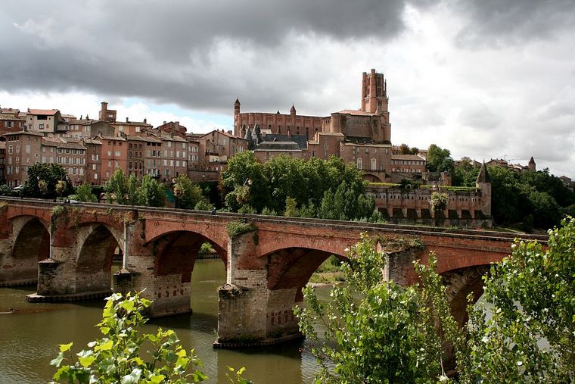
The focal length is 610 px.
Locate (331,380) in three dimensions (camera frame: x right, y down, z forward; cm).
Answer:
(91, 396, 1279)

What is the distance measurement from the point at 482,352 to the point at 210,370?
17.9 metres

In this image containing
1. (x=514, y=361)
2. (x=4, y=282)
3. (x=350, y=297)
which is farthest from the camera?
(x=4, y=282)

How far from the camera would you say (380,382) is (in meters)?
11.2

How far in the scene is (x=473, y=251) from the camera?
22.4 m

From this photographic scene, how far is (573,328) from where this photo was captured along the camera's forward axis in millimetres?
11352

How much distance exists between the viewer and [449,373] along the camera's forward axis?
23641 mm

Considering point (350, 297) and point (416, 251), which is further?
point (416, 251)

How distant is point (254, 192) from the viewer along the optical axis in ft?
259

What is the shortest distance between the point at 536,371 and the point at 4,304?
38473mm

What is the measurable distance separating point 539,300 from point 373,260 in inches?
148

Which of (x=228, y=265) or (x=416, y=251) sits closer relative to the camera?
(x=416, y=251)

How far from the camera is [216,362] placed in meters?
28.1

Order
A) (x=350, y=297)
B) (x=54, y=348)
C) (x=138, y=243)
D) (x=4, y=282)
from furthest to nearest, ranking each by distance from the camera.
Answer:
(x=4, y=282)
(x=138, y=243)
(x=54, y=348)
(x=350, y=297)

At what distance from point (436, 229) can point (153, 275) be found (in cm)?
1869

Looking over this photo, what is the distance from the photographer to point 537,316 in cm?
1158

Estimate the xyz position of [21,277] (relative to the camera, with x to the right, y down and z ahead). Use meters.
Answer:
(-22.16, 7.12, 50.72)

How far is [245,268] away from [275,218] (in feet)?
9.79

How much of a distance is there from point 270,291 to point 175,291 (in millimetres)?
9621

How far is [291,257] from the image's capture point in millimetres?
31219

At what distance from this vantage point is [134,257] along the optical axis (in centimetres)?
3759

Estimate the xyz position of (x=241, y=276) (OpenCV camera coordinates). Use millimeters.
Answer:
(-2336, 4286, 31062)

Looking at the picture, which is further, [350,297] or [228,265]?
[228,265]
